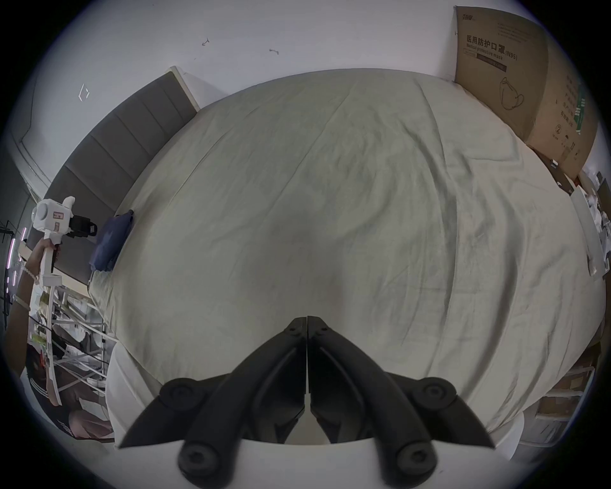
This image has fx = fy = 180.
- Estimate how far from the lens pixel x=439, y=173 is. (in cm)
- 19.6 cm
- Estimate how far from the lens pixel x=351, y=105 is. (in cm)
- 33.0 cm
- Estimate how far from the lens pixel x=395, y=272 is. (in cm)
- 16.0 cm
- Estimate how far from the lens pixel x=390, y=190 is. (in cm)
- 20.2 cm
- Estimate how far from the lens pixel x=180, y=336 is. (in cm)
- 17.8 cm
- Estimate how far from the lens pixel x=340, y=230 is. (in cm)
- 19.3 cm
